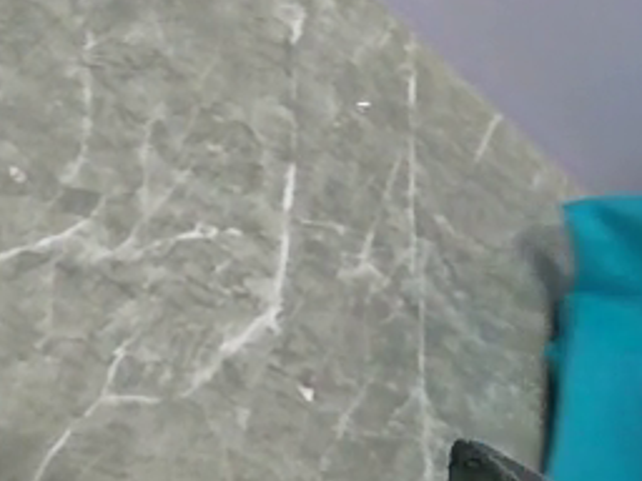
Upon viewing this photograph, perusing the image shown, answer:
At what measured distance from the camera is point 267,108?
0.540 metres

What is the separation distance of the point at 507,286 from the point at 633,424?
0.379 ft

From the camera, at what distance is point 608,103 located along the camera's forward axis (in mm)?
707

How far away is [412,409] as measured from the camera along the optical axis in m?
0.540

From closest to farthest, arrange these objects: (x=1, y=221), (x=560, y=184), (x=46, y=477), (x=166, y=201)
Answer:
(x=46, y=477) < (x=1, y=221) < (x=166, y=201) < (x=560, y=184)

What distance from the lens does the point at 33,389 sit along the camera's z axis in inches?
14.77

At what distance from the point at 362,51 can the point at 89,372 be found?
1.012ft

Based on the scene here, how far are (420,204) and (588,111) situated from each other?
0.572 ft

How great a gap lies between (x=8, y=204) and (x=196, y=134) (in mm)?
123

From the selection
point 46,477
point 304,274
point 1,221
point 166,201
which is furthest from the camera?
point 304,274

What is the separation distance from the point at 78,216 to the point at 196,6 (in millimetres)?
159

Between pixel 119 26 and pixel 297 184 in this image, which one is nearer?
pixel 119 26

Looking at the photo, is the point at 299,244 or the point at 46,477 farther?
the point at 299,244

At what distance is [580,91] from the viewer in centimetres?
70.2

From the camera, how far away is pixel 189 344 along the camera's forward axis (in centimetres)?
44.1

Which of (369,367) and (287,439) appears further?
(369,367)

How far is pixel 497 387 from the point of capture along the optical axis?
605 mm

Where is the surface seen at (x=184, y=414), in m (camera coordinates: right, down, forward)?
(-0.060, 0.077, 0.425)

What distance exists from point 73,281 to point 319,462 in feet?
0.504

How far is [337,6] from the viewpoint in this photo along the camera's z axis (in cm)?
62.1

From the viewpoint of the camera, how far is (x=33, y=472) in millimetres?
362

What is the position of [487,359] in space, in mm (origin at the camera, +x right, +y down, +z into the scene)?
(100, 73, 608)

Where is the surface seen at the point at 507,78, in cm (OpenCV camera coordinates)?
(12.5, -10.8, 70.2)
